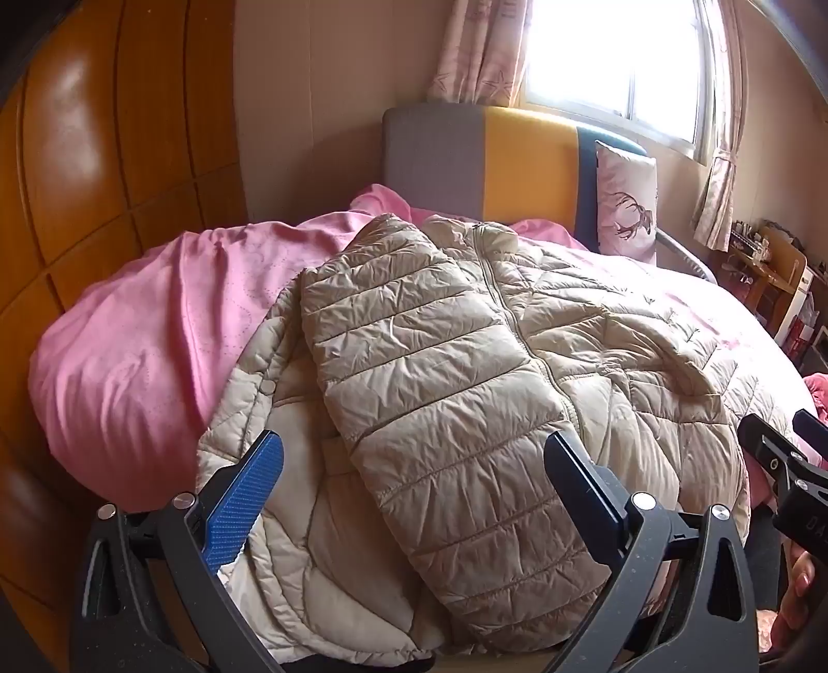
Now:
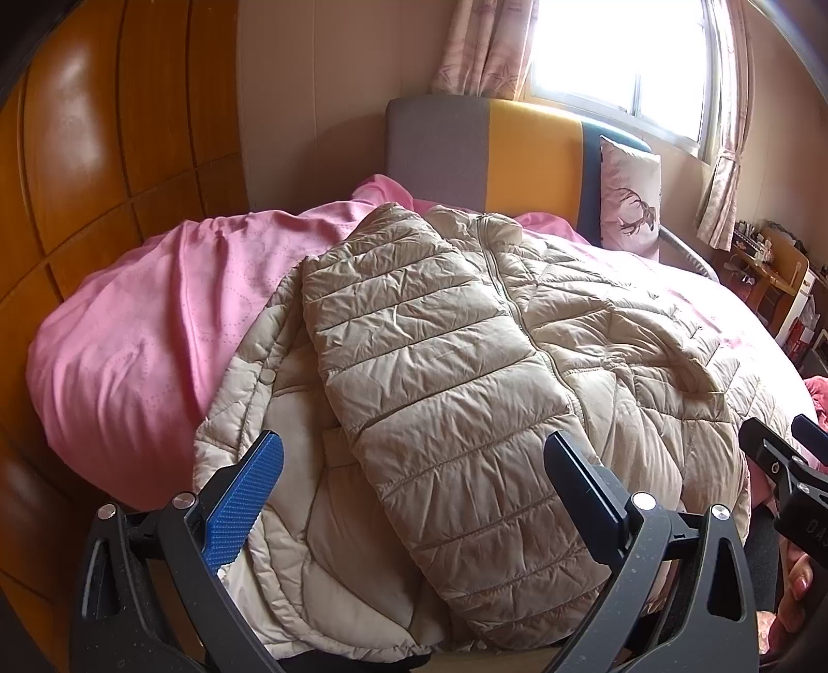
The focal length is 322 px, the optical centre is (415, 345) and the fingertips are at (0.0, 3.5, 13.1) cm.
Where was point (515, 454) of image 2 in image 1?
[510, 460]
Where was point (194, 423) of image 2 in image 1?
[196, 433]
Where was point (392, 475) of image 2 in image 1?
[389, 482]
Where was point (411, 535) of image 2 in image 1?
[409, 541]
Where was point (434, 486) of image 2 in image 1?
[431, 493]
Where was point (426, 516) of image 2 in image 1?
[423, 522]
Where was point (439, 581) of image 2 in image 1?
[437, 585]
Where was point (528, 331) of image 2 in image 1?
[524, 339]
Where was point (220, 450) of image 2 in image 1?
[222, 459]
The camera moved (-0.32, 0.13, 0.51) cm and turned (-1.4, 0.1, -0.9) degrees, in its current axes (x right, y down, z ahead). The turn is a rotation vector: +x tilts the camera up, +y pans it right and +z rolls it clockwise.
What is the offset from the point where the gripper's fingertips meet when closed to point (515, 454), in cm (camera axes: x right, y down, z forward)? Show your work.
Same point in image 1: (510, 460)
Lens distortion: small
With the camera's turn undone = (510, 460) rotated by (1.4, -0.1, 0.9) degrees = (507, 453)
Disparity in x = 507 − 515 = -8 px, too small to triangulate
Depth ≈ 17.8 cm
Right of the camera ≈ 6.0 cm
Down from the camera ≈ 6.5 cm
Offset = (right, down, depth) − fingertips = (6.0, 6.5, 17.8) − (0.0, 3.5, 13.1) = (6.0, 3.0, 4.7) cm
Between the fingers? no
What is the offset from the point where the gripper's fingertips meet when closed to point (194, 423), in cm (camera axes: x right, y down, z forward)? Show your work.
Same point in image 1: (196, 433)
Lens distortion: too large to triangulate
Depth ≈ 23.6 cm
Right of the camera ≈ -20.1 cm
Down from the camera ≈ 7.1 cm
Offset = (right, down, depth) − fingertips = (-20.1, 7.1, 23.6) − (0.0, 3.5, 13.1) = (-20.1, 3.6, 10.5) cm
Between the fingers? no
